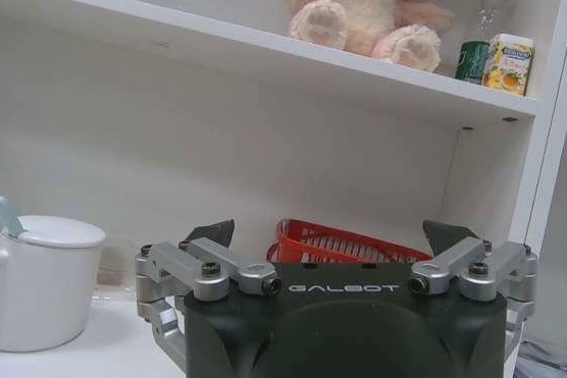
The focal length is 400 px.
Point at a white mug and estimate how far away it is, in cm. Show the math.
Pixel: (35, 282)
Opposite edges: (46, 217), (46, 347)
Apparent span = 347 − 217 = 130 px
Real span ≈ 11.6 cm
Depth = focal length × real span ÷ apparent span = 400 × 11.6 ÷ 130 = 35.7 cm
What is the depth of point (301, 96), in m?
0.687
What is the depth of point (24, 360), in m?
0.328
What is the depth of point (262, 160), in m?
0.682
